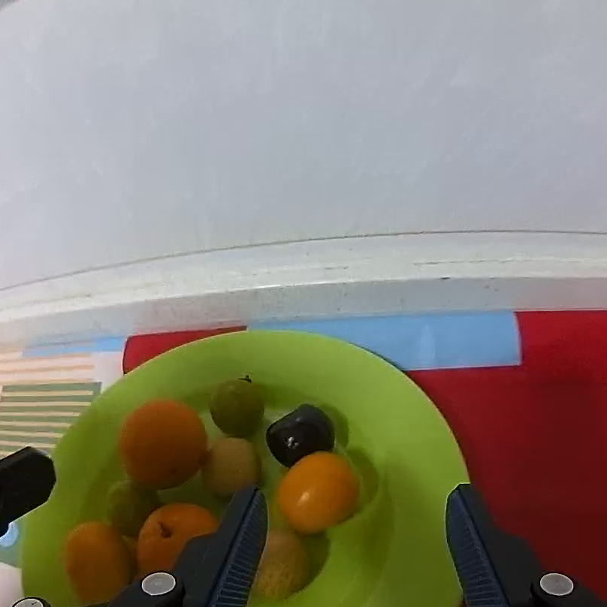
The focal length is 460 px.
- If the plate at (410,606) stays put, which way does the small orange at (318,491) go to reach it, right or left?
- Right
- Is the small orange at (318,491) too wide to be grasped by fingers that can open only to 80 mm? True or false?
- False
- Say whether the small orange at (318,491) appears up or down from the plate at (410,606) in the image.
- Up
